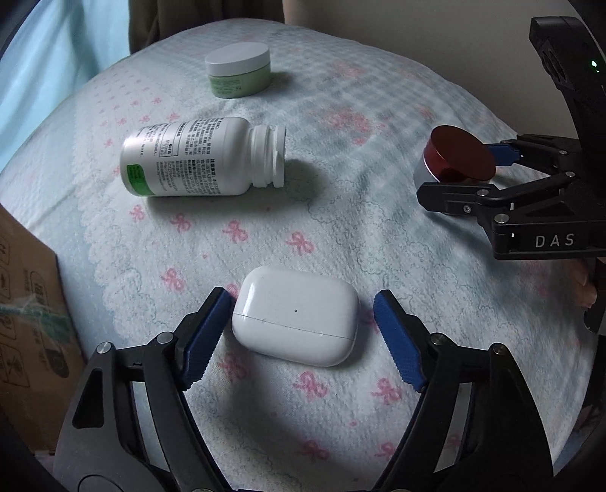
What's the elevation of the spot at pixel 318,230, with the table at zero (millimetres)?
Its height is 0 millimeters.
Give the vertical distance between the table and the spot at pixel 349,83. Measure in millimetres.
It's 0 millimeters up.
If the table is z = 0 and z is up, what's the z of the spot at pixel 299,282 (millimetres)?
Its height is 17 millimeters.
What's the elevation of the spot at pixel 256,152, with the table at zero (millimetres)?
Its height is 31 millimeters.
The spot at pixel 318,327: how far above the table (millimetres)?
Its height is 19 millimeters.
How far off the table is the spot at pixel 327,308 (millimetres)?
It's 18 millimeters up.
